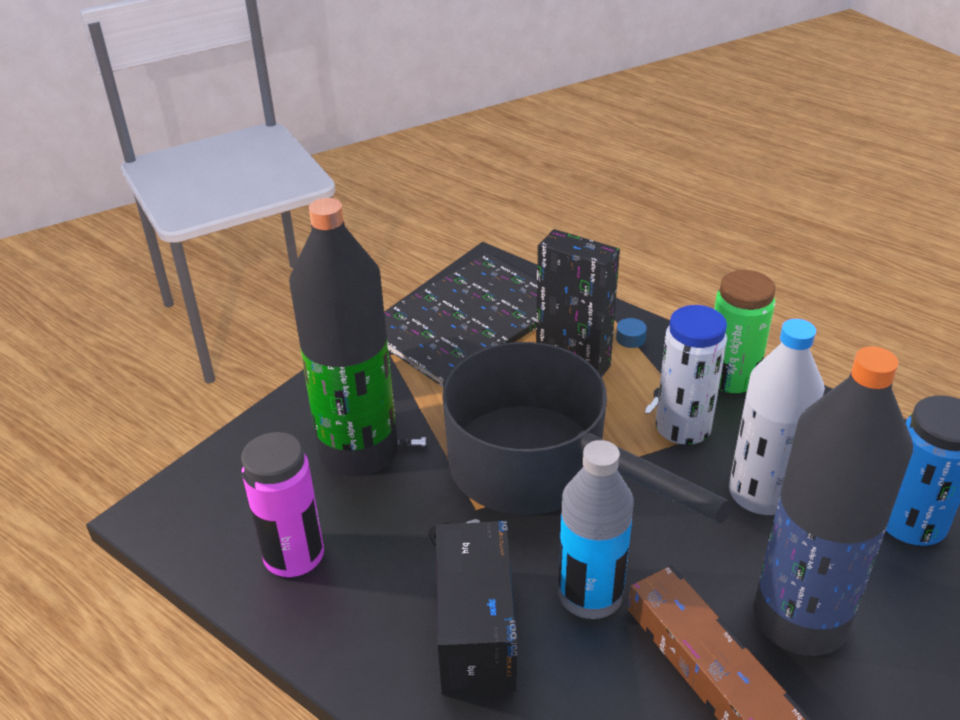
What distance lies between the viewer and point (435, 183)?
11.182 ft

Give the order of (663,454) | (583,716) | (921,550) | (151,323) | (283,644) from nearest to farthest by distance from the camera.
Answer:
(583,716), (283,644), (921,550), (663,454), (151,323)

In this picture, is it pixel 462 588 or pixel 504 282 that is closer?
pixel 462 588

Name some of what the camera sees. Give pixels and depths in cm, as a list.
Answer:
- box [475, 609]: 87.9 cm

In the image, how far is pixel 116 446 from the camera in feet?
8.129

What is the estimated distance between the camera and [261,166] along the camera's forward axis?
2.584 meters

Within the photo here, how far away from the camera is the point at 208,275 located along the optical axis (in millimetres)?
3025

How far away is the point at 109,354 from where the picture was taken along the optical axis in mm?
2750

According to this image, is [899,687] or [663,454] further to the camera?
[663,454]

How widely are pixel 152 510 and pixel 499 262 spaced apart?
1.861ft

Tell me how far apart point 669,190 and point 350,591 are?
2587 millimetres

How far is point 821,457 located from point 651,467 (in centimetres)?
19.8

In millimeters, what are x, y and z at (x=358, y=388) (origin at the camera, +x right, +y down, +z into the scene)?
(-122, 29, 1029)

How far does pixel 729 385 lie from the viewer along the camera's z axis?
118.3 centimetres

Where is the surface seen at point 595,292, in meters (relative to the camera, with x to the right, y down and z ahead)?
(0.128, -0.075, 1.133)

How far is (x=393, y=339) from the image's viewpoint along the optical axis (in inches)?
49.93

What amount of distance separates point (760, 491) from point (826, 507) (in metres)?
0.228

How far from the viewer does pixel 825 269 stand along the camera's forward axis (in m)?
2.982
